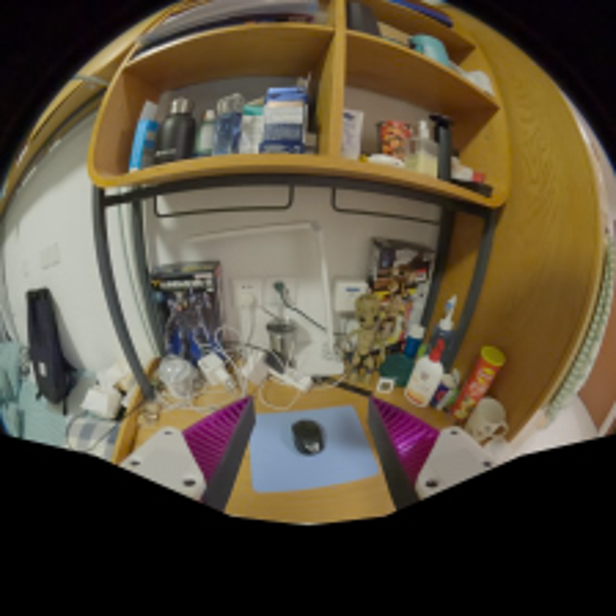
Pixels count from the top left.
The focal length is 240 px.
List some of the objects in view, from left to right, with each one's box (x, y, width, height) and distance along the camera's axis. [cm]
1. black water bottle: [154, 96, 41, 69], 25.5 cm
2. white desk lamp: [187, 220, 157, 157], 71.4 cm
3. blue mouse pad: [250, 407, 130, 85], 45.2 cm
4. blue white box: [258, 88, 50, 66], 26.5 cm
5. black computer mouse: [292, 421, 32, 33], 45.0 cm
6. red snack cup: [377, 121, 35, 41], 39.0 cm
7. white bottle: [404, 341, 42, 66], 51.9 cm
8. black water bottle: [429, 113, 25, 69], 32.3 cm
9. red snack cup: [451, 346, 55, 75], 41.6 cm
10. white mug: [465, 399, 44, 44], 44.2 cm

